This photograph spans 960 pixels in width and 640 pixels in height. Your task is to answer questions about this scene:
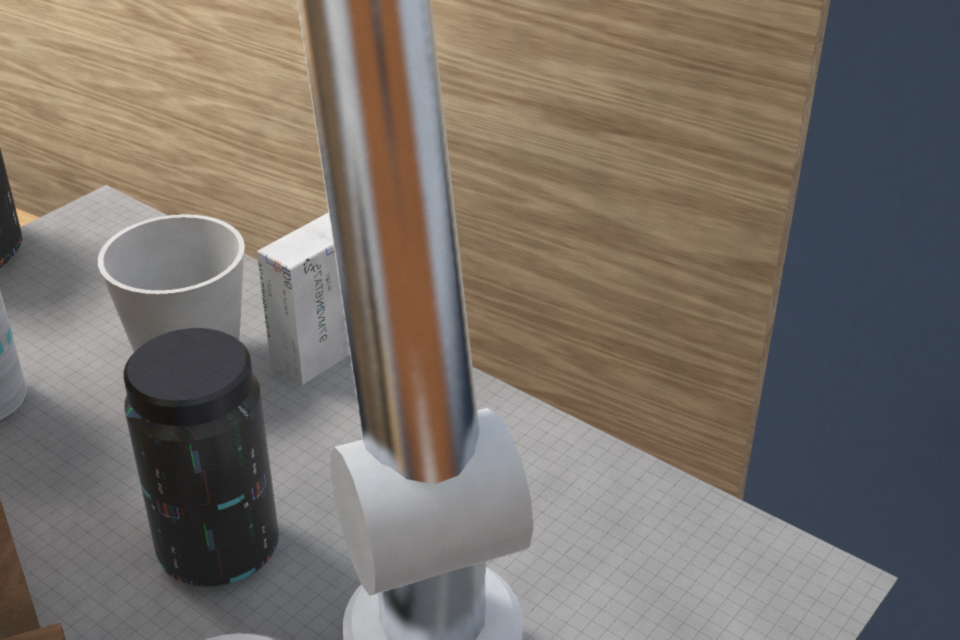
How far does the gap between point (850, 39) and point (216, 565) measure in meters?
3.136

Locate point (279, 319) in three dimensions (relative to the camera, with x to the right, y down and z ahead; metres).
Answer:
(-0.116, 0.000, 0.730)

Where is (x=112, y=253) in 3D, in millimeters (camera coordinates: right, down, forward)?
(-212, -38, 725)

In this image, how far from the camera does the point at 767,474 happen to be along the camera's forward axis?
2027mm

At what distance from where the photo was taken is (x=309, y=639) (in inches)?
23.43

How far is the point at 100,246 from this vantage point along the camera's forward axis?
0.869 metres

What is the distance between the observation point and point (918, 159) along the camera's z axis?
2864mm

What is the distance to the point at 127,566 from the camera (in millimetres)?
632

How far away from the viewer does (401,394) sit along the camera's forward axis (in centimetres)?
47.7

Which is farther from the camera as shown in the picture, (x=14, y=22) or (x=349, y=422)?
(x=14, y=22)

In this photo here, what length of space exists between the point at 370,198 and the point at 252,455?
185mm

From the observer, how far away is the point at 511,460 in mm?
501

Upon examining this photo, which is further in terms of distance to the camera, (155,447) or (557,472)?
(557,472)

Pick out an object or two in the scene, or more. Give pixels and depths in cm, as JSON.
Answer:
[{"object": "box", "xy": [303, 302], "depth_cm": 71.7}, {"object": "cup", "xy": [172, 266], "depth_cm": 75.9}]

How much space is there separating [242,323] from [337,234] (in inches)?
13.69

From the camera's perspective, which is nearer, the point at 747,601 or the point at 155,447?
the point at 155,447

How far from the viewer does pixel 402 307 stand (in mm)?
464

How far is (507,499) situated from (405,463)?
44mm
